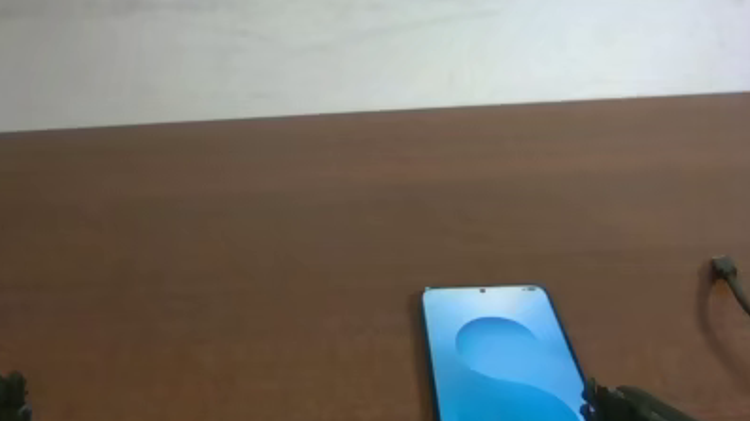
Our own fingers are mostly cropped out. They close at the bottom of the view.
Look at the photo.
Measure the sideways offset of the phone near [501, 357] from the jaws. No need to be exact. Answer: Right: 9 cm
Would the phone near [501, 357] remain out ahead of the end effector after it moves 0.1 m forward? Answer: Yep
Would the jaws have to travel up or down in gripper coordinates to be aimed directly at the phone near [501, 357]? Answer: Down
